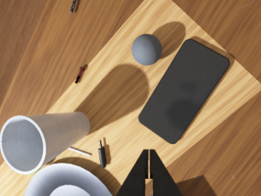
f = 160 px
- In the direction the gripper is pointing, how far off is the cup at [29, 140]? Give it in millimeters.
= 86
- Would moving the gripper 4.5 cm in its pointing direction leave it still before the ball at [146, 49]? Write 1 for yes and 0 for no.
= 1
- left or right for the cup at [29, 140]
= left
